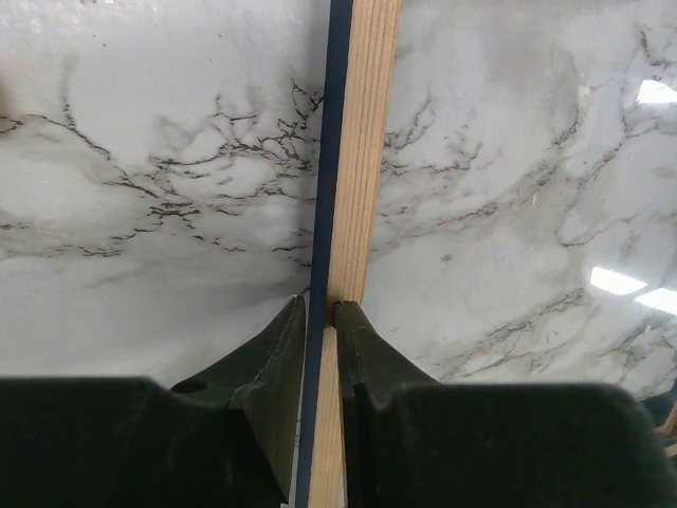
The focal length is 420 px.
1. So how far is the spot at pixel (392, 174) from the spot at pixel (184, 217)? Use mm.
78 mm.
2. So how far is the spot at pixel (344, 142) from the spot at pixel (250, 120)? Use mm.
31 mm.
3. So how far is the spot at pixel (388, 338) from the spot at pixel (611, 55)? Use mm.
158 mm.
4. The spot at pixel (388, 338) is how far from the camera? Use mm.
194 mm.
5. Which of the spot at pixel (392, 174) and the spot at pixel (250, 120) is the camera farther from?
The spot at pixel (392, 174).
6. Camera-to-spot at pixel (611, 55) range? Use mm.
177 mm.
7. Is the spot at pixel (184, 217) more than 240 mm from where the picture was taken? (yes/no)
No.
